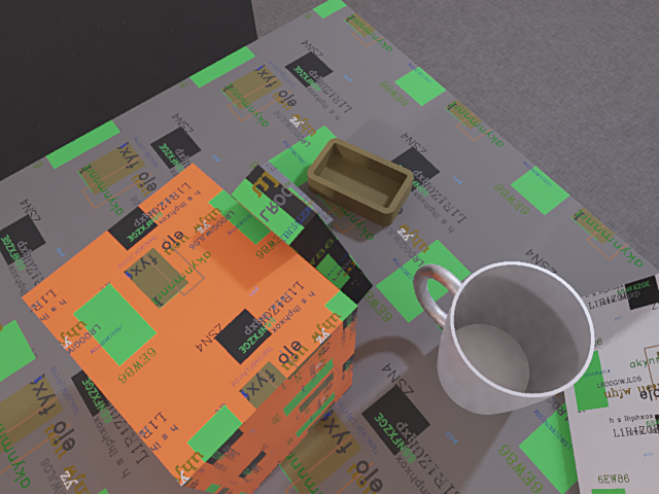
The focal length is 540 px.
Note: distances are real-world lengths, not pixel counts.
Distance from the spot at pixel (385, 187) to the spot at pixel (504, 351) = 170 mm
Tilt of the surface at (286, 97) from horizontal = 0°
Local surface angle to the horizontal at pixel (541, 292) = 87°
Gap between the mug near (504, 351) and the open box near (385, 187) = 75 mm
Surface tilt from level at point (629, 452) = 53°
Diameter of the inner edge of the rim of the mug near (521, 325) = 79 mm
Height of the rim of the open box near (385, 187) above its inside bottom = 17 mm
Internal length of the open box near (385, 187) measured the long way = 73 mm
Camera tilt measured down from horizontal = 63°
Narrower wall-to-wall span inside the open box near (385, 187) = 38 mm
